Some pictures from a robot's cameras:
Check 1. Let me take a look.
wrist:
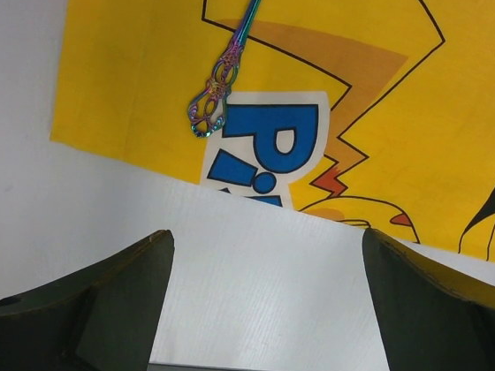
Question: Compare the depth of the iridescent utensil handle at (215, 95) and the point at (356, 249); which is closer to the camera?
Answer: Looks like the iridescent utensil handle at (215, 95).

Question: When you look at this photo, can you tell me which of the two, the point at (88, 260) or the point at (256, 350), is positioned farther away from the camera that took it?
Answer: The point at (256, 350) sits farther back.

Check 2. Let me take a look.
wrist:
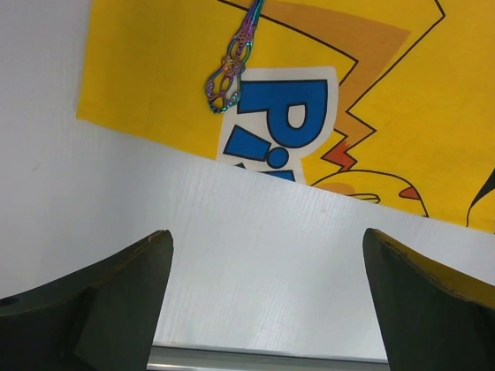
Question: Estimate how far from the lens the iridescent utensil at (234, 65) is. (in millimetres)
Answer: 237 mm.

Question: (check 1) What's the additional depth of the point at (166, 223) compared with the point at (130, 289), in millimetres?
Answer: That's about 158 mm.

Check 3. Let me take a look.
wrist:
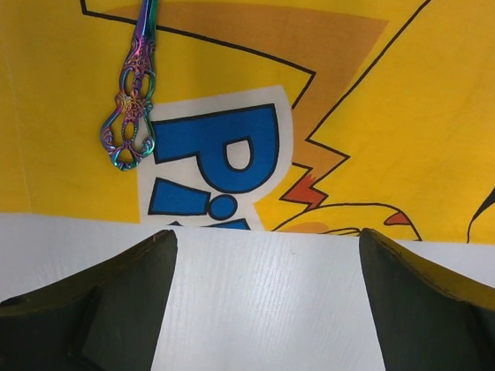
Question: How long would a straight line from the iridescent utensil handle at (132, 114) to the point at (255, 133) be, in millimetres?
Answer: Approximately 62 mm.

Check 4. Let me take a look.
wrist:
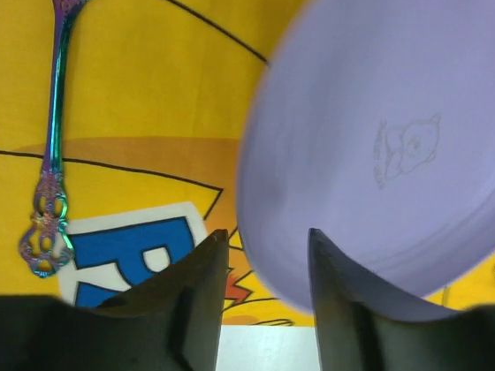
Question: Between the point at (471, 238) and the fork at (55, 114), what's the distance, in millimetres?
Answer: roughly 234 mm

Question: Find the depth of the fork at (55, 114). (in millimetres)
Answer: About 155 mm from the camera.

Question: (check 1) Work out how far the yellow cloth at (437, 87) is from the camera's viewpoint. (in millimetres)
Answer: Roughly 234 mm from the viewpoint.

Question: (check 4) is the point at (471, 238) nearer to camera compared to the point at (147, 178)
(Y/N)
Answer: N.

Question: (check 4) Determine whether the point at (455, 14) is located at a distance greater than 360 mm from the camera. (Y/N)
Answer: N.

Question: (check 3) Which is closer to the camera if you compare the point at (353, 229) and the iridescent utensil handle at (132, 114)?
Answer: The nearer one is the iridescent utensil handle at (132, 114).

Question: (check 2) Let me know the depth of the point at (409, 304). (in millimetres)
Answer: I'd say 97 mm.

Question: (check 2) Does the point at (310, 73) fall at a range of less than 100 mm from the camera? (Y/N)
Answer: N.

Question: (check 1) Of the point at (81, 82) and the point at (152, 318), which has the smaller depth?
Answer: The point at (152, 318) is closest.

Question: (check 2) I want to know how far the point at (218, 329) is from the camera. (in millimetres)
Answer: The camera is 334 mm from the point at (218, 329).

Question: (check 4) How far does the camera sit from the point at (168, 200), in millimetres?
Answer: Its depth is about 181 mm.

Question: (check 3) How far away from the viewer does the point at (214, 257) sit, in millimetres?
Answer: Looks like 225 mm.

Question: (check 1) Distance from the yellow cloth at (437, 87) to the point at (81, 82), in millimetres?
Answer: About 234 mm.

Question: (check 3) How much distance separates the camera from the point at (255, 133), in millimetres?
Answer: I'd say 183 mm.

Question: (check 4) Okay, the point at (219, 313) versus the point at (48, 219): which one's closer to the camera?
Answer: The point at (219, 313) is the nearer one.

